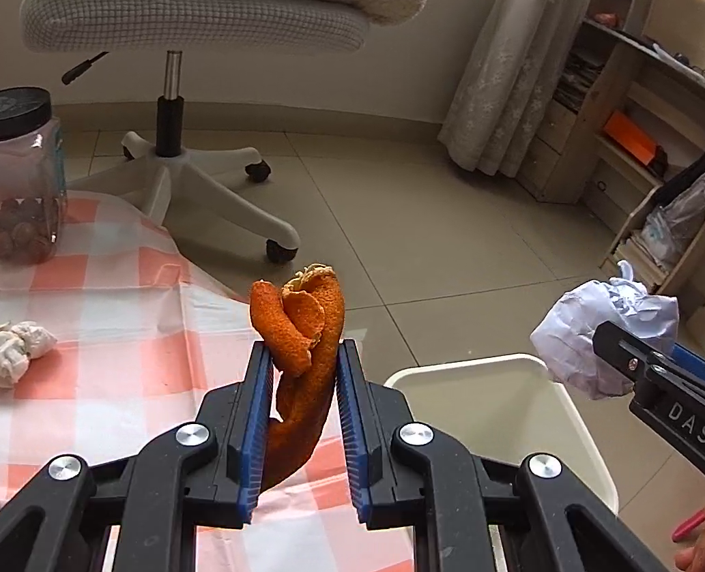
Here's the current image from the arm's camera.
Please determine whether the surface at (632, 196) is closer to the camera than the surface at (99, 159).
no

Please determine whether the surface at (579, 449) is closer to the camera than the surface at (295, 562).
no

Please determine whether the surface at (97, 365) is closer to the camera than the surface at (249, 154).
yes

Please report the distance between the lens and the surface at (53, 89). (in cm)
88.0 centimetres

